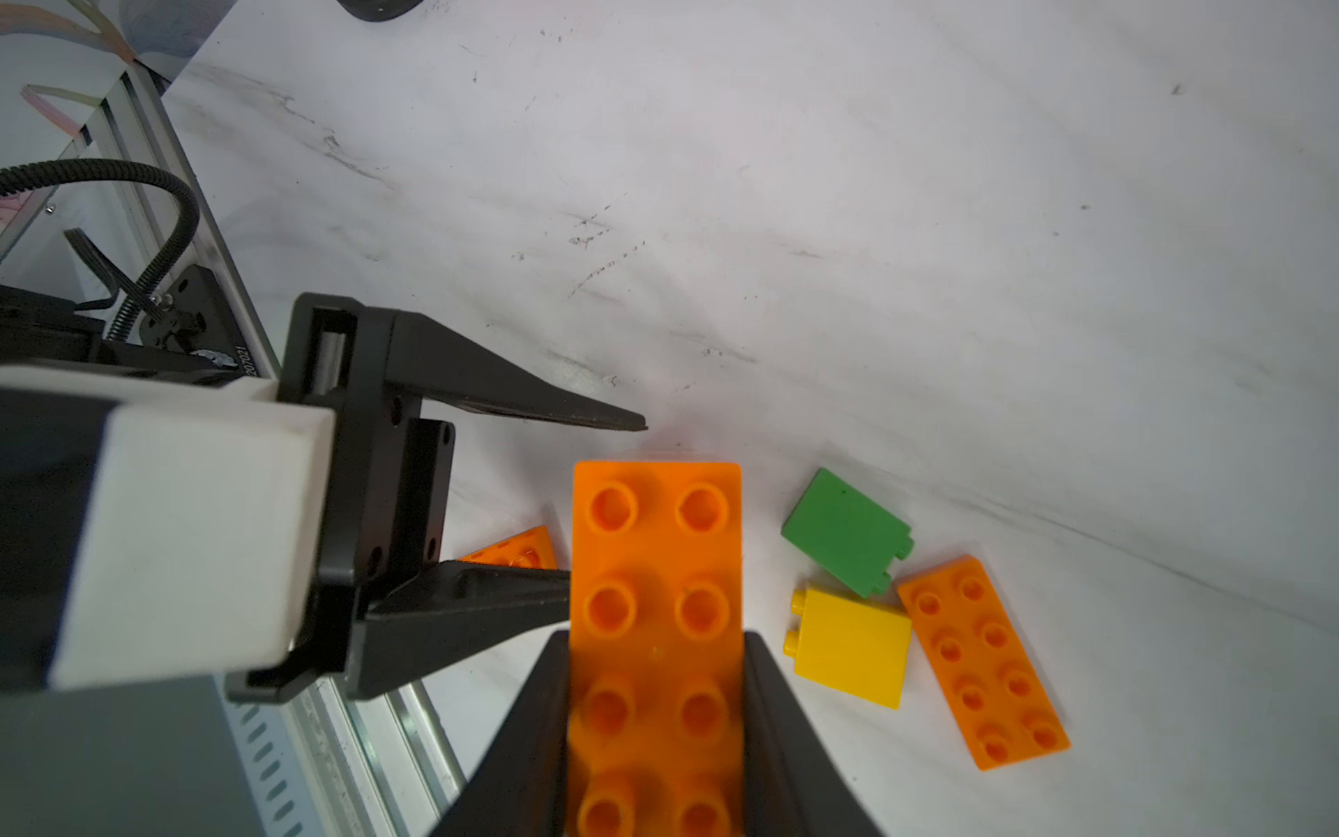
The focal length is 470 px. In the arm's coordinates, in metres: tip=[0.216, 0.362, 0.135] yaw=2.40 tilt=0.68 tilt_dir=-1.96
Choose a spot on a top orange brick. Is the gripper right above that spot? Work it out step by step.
Top orange brick: pixel (657, 550)
Where the gripper would land: (657, 668)
Gap right in the image ≈ 0.005 m
Gap up in the image ≈ 0.023 m
Image right, in the arm's axes = (cos(yaw), sin(yaw)) = (cos(2.40), sin(2.40)) = (-0.737, 0.675)
Image up, in the arm's axes = (-sin(yaw), cos(yaw)) = (-0.675, -0.737)
Move = gap right · image right + gap up · image up = 0.005 · (-0.737, 0.675) + 0.023 · (-0.675, -0.737) = (-0.019, -0.014) m
New position = tip + move = (0.216, 0.362) + (-0.019, -0.014) = (0.197, 0.348) m
Length of the move = √((-0.019)² + (-0.014)²) = 0.024 m
Lined up (within 0.02 m)? 0.024 ≥ 0.02, so no
